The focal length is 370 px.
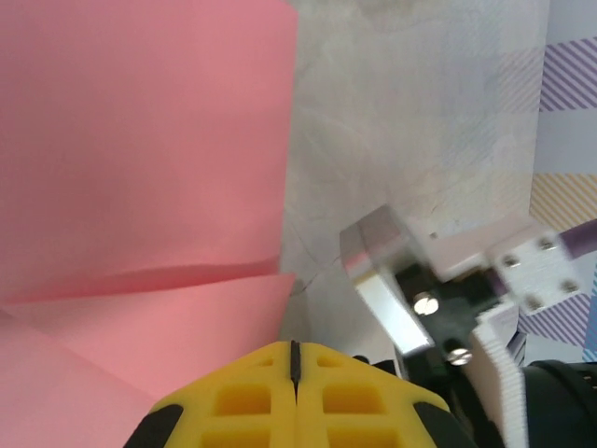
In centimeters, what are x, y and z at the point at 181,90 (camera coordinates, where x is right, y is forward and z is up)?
(-3.6, 11.9, 4.4)

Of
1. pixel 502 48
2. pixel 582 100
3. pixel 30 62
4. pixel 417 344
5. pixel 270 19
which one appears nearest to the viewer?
pixel 30 62

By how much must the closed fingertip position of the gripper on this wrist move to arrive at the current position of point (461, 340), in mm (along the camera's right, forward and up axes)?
(50, 17, 0)

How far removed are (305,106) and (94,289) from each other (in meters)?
0.110

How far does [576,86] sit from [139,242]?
1.851 ft

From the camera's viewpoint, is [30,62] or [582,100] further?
[582,100]

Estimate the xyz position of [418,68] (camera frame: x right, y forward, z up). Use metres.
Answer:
(0.078, 0.228, 0.098)

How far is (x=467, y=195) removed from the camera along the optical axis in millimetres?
321

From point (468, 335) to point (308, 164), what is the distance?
3.76 inches

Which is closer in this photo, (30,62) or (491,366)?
(30,62)

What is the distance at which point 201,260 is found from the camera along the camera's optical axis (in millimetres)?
133

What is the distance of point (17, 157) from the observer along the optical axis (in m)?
0.091

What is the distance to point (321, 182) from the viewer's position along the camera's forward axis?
176 millimetres

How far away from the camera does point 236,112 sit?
0.136 metres

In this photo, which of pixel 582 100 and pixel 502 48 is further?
pixel 582 100

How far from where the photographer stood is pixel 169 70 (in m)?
0.115

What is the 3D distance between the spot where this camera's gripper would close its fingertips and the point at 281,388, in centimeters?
2.6

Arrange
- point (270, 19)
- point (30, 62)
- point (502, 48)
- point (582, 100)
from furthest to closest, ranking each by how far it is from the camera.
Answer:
point (582, 100)
point (502, 48)
point (270, 19)
point (30, 62)

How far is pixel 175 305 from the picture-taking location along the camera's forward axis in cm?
12.8

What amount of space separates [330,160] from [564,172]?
46.8 centimetres

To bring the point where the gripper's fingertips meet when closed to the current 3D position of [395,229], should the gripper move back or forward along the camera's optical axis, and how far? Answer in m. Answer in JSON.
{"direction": "forward", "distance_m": 0.023}

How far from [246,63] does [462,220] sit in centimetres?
25.2

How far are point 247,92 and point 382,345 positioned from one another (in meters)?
0.185

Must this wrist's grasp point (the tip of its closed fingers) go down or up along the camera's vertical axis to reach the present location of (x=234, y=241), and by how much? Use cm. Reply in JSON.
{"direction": "up", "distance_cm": 2.9}

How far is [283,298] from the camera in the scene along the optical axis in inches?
6.58

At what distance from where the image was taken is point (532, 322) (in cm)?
56.0

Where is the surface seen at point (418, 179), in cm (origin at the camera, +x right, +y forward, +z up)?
(8.5, 24.8, 3.1)
